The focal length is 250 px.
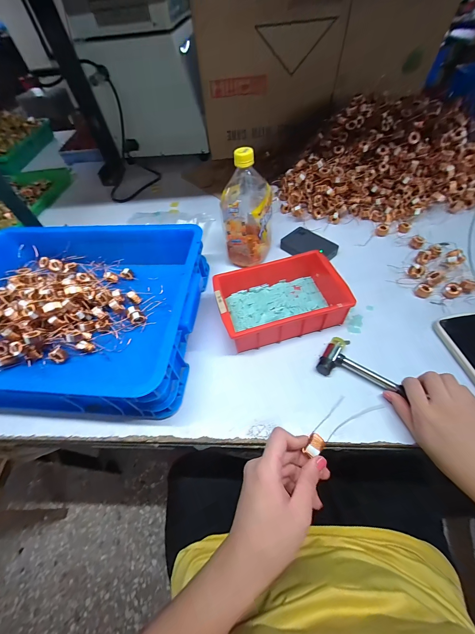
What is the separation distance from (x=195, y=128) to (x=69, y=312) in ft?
2.17

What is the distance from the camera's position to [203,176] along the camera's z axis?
0.75 meters

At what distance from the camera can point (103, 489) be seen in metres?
0.92

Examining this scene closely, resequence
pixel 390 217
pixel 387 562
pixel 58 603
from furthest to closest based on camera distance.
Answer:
1. pixel 58 603
2. pixel 390 217
3. pixel 387 562

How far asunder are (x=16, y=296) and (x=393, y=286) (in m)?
0.67

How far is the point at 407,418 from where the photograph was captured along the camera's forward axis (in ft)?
1.03

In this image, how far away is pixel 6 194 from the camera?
18.80 inches

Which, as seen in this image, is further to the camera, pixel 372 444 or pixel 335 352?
pixel 335 352

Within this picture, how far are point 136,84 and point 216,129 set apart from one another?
236mm

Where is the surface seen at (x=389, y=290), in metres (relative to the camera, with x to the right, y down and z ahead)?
(0.279, -0.049, 0.460)

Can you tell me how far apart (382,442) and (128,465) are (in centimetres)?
96.0

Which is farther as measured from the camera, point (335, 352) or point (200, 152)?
point (200, 152)

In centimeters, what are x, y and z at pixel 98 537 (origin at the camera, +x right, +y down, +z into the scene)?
(-46.9, 74.2, 84.5)

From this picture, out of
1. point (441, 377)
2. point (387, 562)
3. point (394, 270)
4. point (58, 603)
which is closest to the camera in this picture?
point (441, 377)

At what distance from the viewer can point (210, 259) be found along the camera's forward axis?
0.61 meters

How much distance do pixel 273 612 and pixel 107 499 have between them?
0.88 meters

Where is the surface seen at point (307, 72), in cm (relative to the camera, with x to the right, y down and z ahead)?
(17.7, -61.5, 63.1)

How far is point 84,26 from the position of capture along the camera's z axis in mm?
594

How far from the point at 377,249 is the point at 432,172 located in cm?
24.7

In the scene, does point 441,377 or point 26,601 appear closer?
point 441,377

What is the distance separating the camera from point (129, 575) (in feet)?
2.58

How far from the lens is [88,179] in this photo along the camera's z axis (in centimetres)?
79.1

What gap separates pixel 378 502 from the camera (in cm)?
43.7
